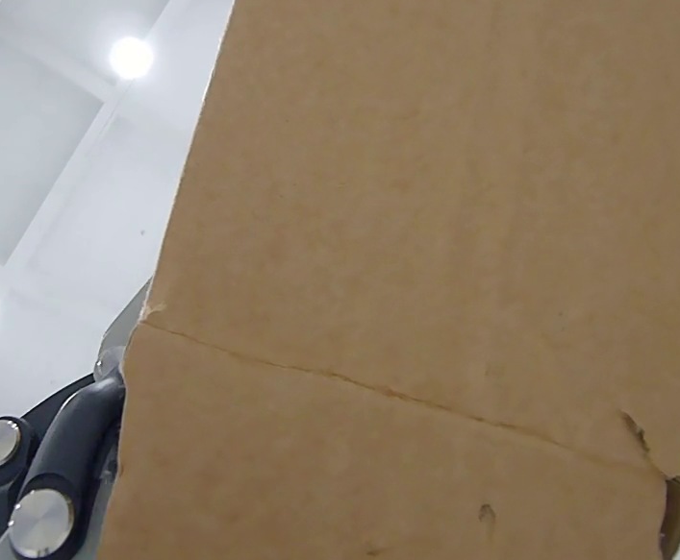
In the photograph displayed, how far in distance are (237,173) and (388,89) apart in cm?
2.3

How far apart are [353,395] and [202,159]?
3.4 centimetres

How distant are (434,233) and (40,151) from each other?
151.43 inches

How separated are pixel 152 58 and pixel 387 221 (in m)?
3.72

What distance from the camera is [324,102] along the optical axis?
59 mm

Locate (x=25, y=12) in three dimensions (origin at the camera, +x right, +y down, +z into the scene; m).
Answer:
(-2.216, -1.876, 2.635)

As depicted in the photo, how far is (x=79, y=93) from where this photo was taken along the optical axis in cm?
298.0

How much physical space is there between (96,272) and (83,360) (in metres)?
0.85

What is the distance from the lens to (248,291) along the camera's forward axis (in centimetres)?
5.5

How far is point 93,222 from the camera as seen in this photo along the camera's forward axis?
338.4 centimetres

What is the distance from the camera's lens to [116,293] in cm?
369.1

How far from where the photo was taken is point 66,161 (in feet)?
10.23

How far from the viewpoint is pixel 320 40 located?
0.196ft

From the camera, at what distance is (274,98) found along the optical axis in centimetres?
5.8

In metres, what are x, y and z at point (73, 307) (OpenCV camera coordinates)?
(-2.258, 0.281, 3.589)

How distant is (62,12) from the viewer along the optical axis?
273.3cm

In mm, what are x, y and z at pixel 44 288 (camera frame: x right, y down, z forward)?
(-2436, 122, 3429)

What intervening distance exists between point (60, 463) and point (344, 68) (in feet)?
0.22
